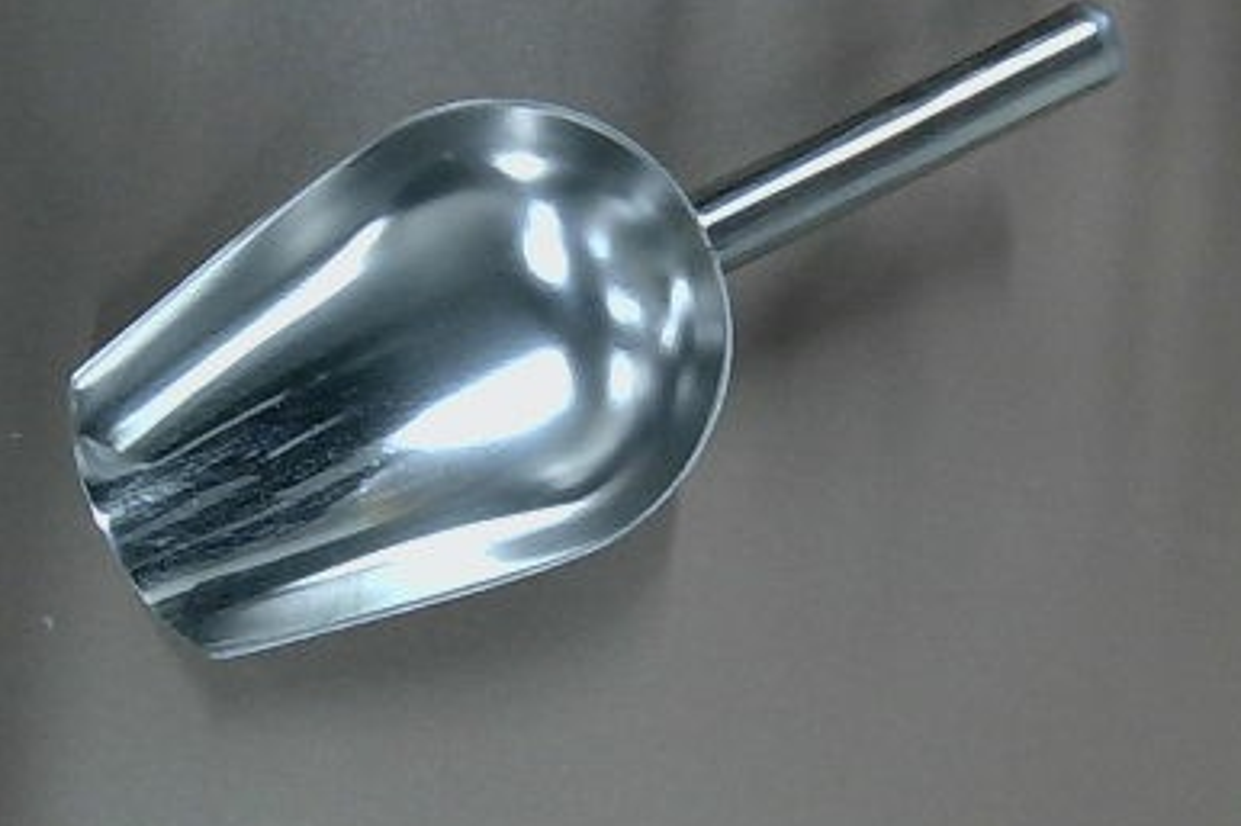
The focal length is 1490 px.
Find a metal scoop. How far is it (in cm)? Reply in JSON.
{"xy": [416, 409], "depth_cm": 32.8}
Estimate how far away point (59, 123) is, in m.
0.34
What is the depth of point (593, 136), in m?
0.32
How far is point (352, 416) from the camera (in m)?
0.33
